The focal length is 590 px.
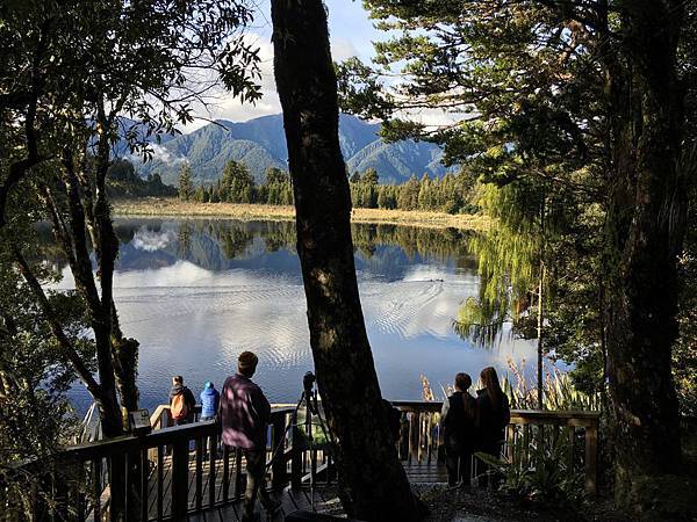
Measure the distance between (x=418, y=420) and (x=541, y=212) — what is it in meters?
6.75

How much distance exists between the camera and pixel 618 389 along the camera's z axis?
17.0 feet

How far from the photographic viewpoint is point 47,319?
8445 millimetres

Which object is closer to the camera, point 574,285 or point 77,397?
point 574,285

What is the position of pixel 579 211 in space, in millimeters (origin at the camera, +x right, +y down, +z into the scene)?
(4991, -1069, 12727)

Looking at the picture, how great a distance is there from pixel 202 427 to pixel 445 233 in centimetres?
6975

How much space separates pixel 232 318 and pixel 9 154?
2233 cm

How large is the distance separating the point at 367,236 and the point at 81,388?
57.5m

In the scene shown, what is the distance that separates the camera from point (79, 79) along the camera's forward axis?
10.3ft

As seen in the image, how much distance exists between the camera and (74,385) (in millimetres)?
16875

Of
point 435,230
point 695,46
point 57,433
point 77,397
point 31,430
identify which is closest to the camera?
point 31,430

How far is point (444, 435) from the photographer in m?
5.47

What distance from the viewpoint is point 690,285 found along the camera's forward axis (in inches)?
370

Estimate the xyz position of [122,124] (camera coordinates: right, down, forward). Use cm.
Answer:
(-175, -106, 456)

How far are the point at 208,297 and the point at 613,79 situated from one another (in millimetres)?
28088

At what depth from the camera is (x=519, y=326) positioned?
15688 millimetres

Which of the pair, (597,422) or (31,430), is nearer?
(31,430)

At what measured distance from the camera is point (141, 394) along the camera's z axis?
1680 cm

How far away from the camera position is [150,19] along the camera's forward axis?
366 cm

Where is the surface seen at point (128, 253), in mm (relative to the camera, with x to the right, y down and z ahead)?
(-19409, -666, 51844)

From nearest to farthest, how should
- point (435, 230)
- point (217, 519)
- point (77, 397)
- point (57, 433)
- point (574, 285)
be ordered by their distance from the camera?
1. point (57, 433)
2. point (217, 519)
3. point (574, 285)
4. point (77, 397)
5. point (435, 230)

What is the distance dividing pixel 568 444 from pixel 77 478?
4443 millimetres

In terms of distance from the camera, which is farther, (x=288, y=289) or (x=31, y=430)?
(x=288, y=289)
